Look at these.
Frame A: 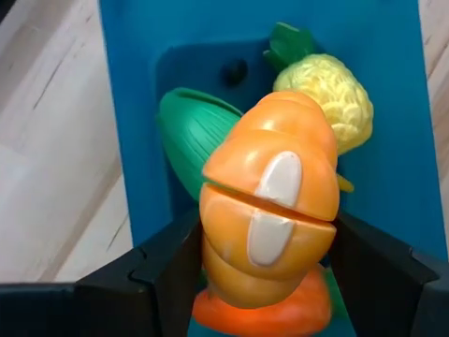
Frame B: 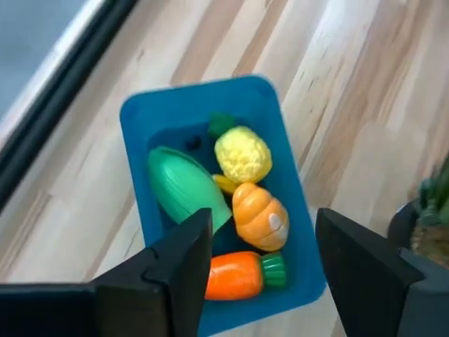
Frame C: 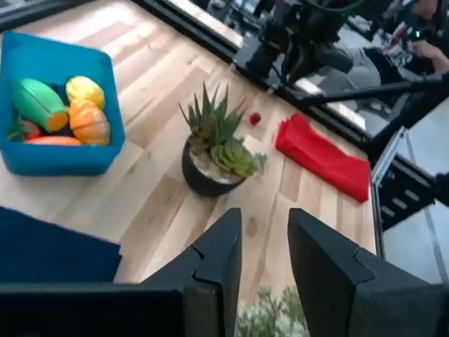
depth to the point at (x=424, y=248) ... 2335 millimeters
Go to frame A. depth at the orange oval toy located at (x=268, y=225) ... 79 millimeters
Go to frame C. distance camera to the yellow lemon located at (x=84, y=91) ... 414 millimeters
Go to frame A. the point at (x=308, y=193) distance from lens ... 81 millimeters
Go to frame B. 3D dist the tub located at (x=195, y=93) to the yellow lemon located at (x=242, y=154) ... 64 millimeters
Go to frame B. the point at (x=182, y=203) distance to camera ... 249 millimeters
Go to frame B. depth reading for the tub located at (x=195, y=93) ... 255 millimeters
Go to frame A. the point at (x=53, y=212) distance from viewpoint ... 169 millimeters
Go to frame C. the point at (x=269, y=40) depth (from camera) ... 686 millimeters
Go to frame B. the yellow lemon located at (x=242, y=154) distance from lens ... 257 millimeters
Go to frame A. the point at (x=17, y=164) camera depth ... 168 millimeters
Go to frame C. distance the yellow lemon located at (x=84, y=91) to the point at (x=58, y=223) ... 178 millimeters
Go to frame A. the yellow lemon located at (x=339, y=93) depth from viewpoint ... 134 millimeters
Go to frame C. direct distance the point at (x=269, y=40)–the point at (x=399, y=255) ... 2072 millimeters
